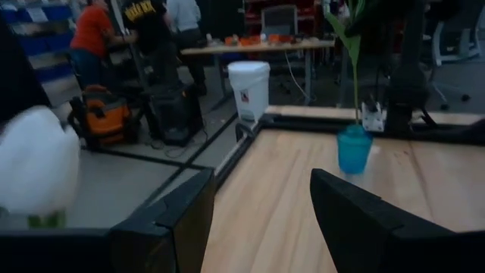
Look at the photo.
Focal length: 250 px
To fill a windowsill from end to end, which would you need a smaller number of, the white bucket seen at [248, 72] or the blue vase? the white bucket
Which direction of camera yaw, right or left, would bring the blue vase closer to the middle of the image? right
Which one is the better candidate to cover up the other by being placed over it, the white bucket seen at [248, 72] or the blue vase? the white bucket
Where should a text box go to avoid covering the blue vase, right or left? left
